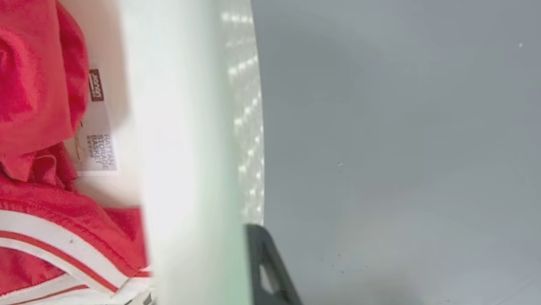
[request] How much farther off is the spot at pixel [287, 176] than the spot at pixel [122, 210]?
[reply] 9.8 in.
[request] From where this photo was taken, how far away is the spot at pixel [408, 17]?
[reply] 17.8 in.
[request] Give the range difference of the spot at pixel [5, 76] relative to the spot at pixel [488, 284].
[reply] -10.4 in.
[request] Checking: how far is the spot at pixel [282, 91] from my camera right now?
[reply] 18.7 in.
